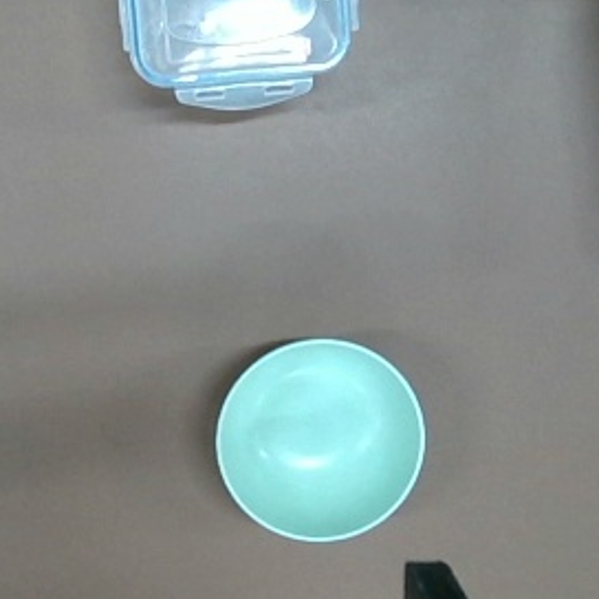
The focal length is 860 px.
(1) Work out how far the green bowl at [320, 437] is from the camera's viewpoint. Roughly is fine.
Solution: About 59cm
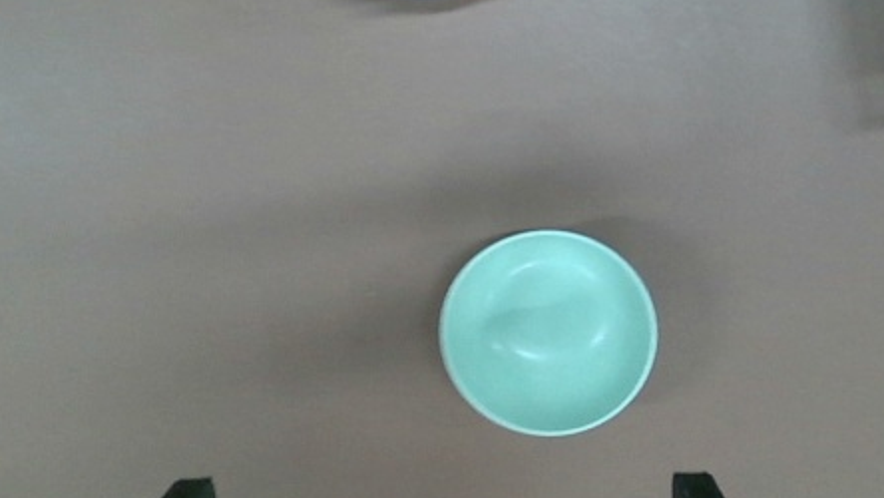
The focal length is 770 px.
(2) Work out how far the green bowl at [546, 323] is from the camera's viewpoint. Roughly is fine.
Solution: About 53cm
